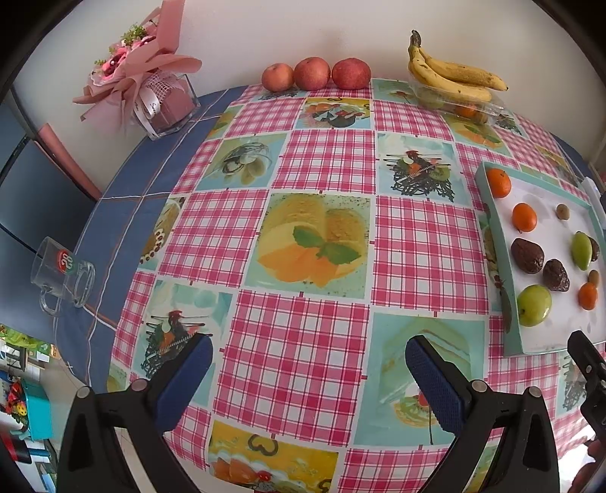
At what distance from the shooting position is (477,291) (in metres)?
0.180

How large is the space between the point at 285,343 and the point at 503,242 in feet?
0.750

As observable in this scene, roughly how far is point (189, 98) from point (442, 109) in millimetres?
538

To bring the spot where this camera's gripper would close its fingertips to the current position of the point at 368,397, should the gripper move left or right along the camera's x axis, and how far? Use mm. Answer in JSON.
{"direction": "right", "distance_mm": 49}

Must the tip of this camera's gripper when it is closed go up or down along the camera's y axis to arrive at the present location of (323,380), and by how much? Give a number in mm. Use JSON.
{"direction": "down", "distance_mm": 57}

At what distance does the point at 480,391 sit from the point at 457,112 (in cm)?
45.1

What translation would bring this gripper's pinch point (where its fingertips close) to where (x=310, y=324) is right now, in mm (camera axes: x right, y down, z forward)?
(3, 14, 64)

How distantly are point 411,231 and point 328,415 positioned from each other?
0.187 m

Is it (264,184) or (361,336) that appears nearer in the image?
(361,336)

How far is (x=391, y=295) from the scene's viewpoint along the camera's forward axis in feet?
0.635

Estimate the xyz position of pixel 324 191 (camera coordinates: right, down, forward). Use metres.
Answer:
(0.019, -0.084, 0.250)

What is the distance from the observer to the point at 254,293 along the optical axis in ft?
0.701

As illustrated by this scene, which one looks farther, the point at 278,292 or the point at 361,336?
the point at 278,292

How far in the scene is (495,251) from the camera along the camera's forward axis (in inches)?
7.35

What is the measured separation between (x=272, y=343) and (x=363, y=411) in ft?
0.317

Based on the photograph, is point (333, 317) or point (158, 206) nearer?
point (333, 317)

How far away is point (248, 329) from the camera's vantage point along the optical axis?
7.89 inches

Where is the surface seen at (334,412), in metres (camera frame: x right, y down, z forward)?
(0.022, 0.115, 0.159)

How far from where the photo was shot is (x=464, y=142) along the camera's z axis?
9.91 inches

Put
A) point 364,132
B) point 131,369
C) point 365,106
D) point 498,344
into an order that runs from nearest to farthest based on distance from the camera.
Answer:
point 498,344, point 131,369, point 364,132, point 365,106

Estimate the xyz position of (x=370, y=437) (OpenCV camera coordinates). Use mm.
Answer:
(50, 136, 144)

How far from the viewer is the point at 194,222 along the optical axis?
0.867 ft

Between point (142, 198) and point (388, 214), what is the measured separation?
1.247ft

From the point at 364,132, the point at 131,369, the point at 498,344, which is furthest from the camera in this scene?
the point at 364,132

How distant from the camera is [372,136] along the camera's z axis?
0.277 m

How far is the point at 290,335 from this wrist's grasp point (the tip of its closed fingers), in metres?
0.068

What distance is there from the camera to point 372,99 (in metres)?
0.330
